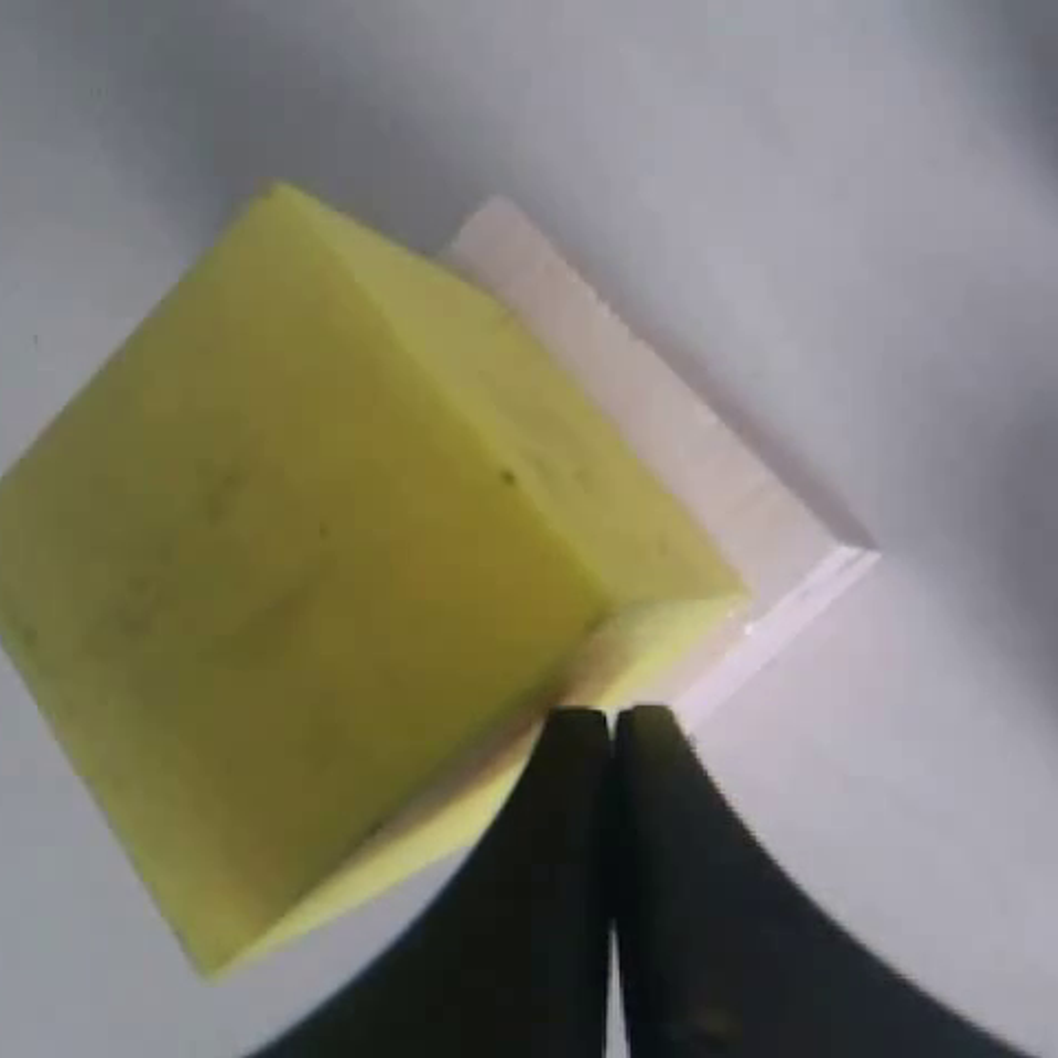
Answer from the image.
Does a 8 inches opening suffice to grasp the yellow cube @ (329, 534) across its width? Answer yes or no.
Yes
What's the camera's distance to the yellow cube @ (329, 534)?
116 millimeters
